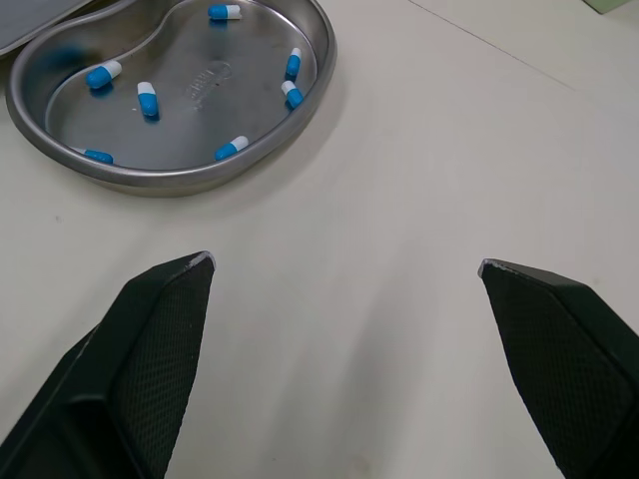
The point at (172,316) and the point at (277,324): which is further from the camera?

The point at (277,324)

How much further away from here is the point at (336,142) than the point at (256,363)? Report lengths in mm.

61 mm

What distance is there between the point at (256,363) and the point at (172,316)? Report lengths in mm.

83 mm

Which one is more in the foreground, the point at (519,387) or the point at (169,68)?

The point at (519,387)

